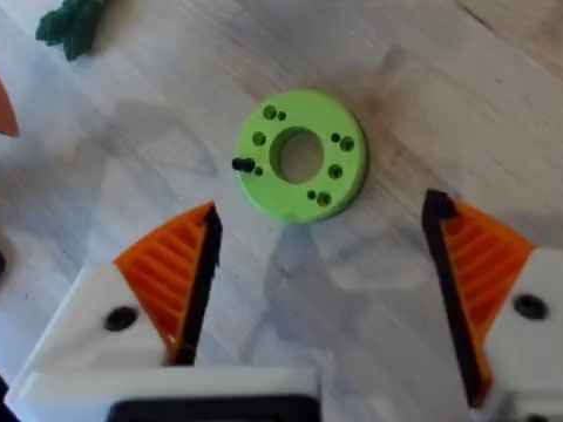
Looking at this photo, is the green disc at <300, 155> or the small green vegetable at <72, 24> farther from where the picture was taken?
The small green vegetable
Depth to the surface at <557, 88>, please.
~10.6 inches
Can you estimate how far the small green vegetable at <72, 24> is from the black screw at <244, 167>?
~7.9 inches
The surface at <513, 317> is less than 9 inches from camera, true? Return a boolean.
True
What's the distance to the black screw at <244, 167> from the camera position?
~11.7 inches
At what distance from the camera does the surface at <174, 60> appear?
~14.0 inches
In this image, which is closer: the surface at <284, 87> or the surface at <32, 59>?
The surface at <284, 87>
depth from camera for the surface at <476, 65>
~11.2 inches
